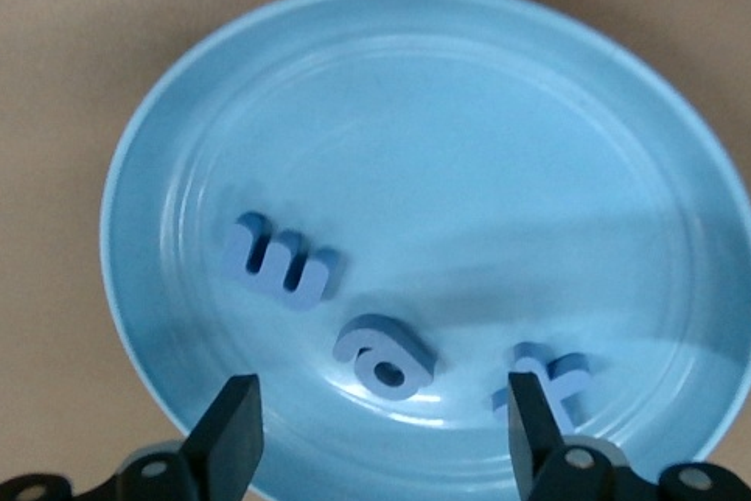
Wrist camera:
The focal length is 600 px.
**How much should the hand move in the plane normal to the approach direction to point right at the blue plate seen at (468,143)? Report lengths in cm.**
2.4 cm to the right, then 6.7 cm up

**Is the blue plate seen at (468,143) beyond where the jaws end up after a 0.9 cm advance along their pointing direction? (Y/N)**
Y

